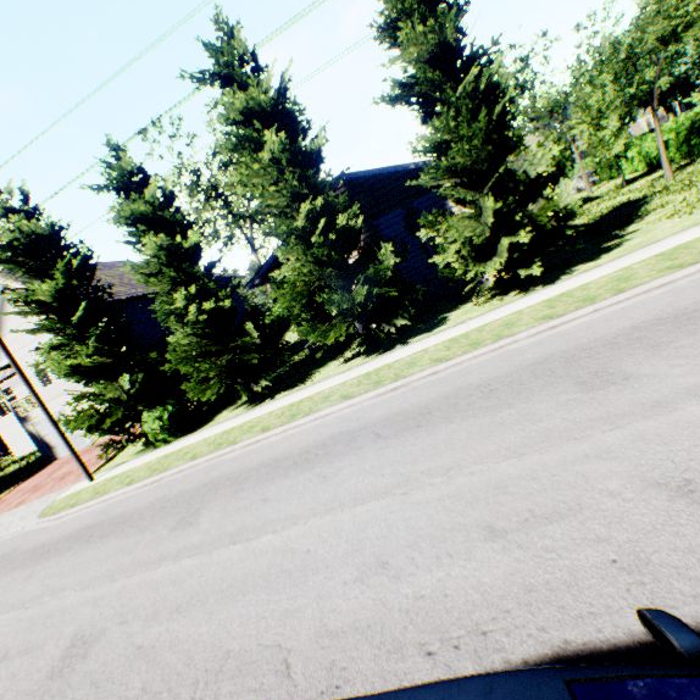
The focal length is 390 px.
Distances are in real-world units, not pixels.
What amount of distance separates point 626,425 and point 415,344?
312 inches

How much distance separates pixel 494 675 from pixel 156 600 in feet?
20.0

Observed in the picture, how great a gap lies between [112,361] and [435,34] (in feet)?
52.7

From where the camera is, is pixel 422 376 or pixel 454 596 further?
pixel 422 376

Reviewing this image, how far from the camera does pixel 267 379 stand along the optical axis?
14.6m

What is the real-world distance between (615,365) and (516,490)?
118 inches

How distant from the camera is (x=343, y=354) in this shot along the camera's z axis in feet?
54.5

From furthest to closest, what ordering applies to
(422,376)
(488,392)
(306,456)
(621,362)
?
(422,376), (306,456), (488,392), (621,362)

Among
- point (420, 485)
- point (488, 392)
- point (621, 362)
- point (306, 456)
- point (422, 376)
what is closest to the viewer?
point (420, 485)

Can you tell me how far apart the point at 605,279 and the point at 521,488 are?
7.55 meters

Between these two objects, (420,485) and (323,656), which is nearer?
(323,656)

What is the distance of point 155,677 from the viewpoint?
14.4 ft

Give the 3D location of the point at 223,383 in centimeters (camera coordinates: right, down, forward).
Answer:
(-479, 126, 1488)

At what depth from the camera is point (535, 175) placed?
11.1 metres

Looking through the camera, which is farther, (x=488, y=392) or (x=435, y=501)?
(x=488, y=392)

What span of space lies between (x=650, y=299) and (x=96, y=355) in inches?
727

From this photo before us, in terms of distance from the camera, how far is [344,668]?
11.3 feet

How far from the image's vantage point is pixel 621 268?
987 cm

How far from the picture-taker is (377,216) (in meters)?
16.7

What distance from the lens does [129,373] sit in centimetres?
1676

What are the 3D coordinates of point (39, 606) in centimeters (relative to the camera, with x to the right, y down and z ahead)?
(-589, 487, 748)

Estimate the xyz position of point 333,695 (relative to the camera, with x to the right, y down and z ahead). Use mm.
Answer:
(-135, 2874, 3279)

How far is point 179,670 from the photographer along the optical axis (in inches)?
171
